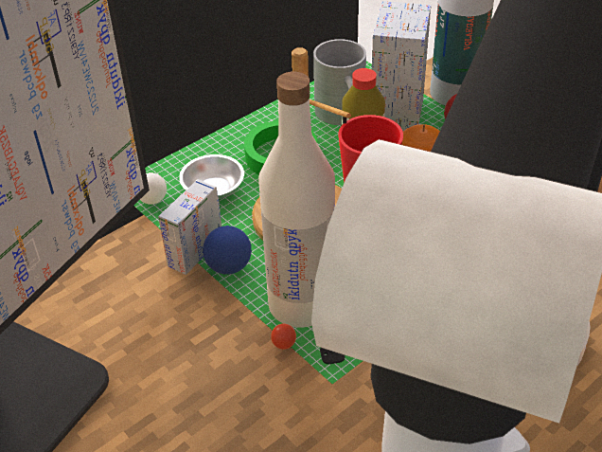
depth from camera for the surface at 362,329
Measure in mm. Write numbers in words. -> three hundred ninety-five millimetres
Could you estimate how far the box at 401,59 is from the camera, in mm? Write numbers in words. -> one thousand one hundred twenty-nine millimetres
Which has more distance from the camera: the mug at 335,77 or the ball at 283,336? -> the mug
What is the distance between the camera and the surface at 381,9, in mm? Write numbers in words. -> one thousand one hundred sixty millimetres
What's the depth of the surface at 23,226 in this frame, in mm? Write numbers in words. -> eight hundred thirty-five millimetres
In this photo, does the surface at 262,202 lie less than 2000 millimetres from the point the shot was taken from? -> yes
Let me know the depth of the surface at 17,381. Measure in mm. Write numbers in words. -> nine hundred thirteen millimetres
